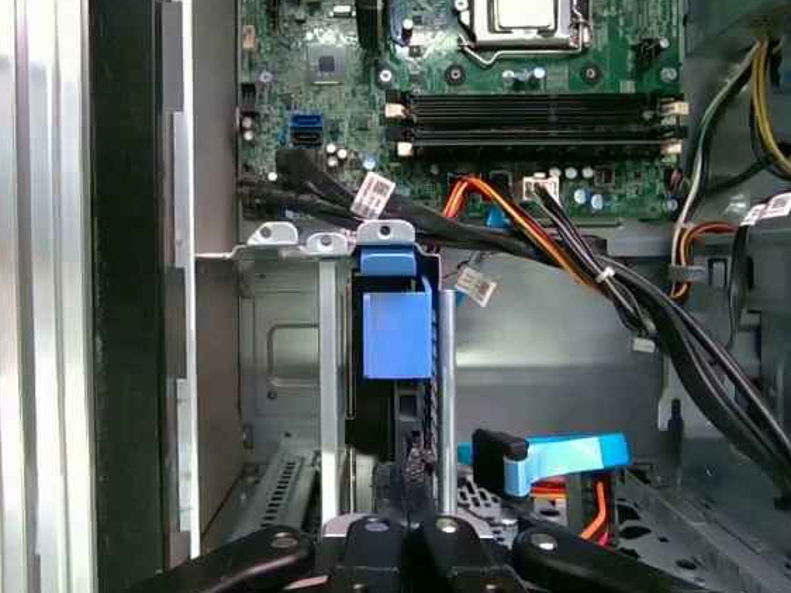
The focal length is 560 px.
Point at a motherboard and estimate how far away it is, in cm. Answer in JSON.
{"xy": [421, 54], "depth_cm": 30.8}
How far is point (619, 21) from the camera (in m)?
0.308
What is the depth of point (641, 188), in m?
0.309
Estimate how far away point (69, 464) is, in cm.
33.4
